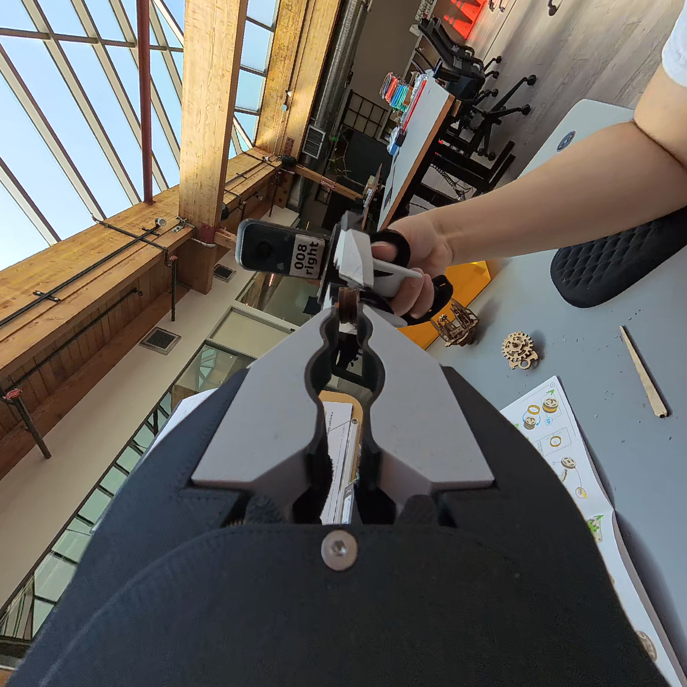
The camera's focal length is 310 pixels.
### Find out if the stick @ column 643, row 374 is farther than 0.6 feet from the camera
A. Yes B. No
A. Yes

### Is the wheel @ column 348, row 305 nearer to the camera than the surface at column 472, row 79, or the other way round?
A. the surface at column 472, row 79 B. the wheel @ column 348, row 305
B. the wheel @ column 348, row 305

### How far is the surface at column 106, row 203 from me, looking through this camera?
A. 81 feet B. 26 feet C. 15 feet D. 46 feet
C. 15 feet

### Is it the wooden gear assembly @ column 519, row 350 or the surface at column 508, row 117 that's closer to the camera?
A. the surface at column 508, row 117 B. the wooden gear assembly @ column 519, row 350
B. the wooden gear assembly @ column 519, row 350

### Give an estimate of the distance between the surface at column 106, row 203 and the surface at column 545, row 613.
A. 12 feet B. 20 feet
B. 20 feet

### Please report the distance between the lens and the surface at column 226, row 107.
A. 12 feet B. 6 feet C. 8 feet
A. 12 feet

### Which has the larger distance to the camera, the surface at column 514, row 48 or the surface at column 180, row 676?
A. the surface at column 514, row 48 B. the surface at column 180, row 676
A. the surface at column 514, row 48

